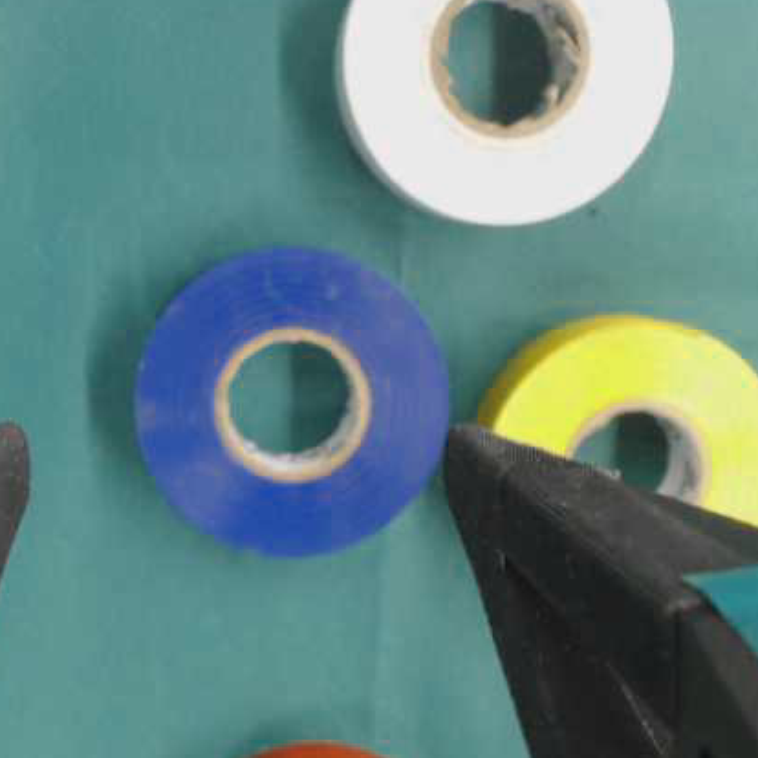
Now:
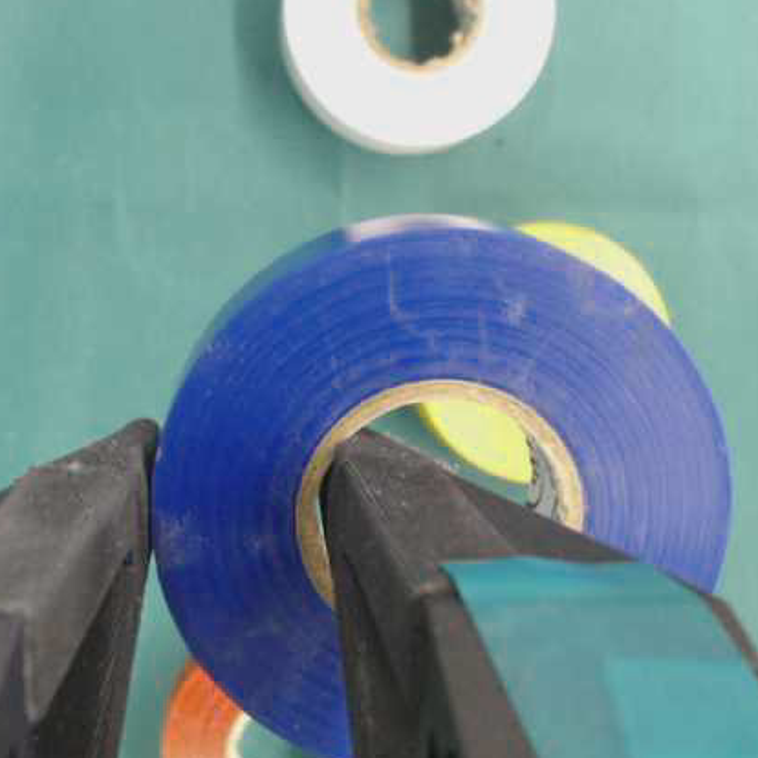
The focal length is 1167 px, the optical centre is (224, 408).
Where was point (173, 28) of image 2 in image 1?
[204, 66]
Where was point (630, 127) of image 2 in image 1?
[750, 195]
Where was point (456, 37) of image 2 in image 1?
[551, 92]
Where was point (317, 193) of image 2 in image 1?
[372, 268]
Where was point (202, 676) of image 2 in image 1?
out of view
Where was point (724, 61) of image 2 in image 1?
out of view
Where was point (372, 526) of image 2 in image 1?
on the gripper
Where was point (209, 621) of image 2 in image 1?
moved
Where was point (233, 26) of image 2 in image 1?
[277, 65]
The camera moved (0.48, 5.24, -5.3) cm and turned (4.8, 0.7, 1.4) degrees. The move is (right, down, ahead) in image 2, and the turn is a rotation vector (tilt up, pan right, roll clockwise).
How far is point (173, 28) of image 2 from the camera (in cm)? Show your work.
In image 1: (204, 66)
Lens distortion: small
With the camera's turn undone = (204, 66) rotated by (-4.8, -0.7, -1.4) degrees = (183, 171)
Shift in y = 171 - 28 = 143 px
Pixels from centre = 171 - 408 = -237 px
Depth = (focal length * move down - pixels from centre * move ahead) / shift = (1167 * 5.24 - (-237) * (-5.3)) / 143 = (6115.08 - 1256.1) / 143 = 4858.98 / 143 = 34.0 cm
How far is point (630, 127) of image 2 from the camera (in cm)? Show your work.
In image 1: (750, 195)
Lens distortion: small
With the camera's turn undone = (750, 195) rotated by (-4.8, -0.7, -1.4) degrees = (723, 283)
Shift in y = 283 - 127 = 156 px
Pixels from centre = 283 - 408 = -125 px
Depth = (focal length * move down - pixels from centre * move ahead) / shift = (1167 * 5.24 - (-125) * (-5.3)) / 156 = (6115.08 - 662.5) / 156 = 5452.58 / 156 = 35.0 cm
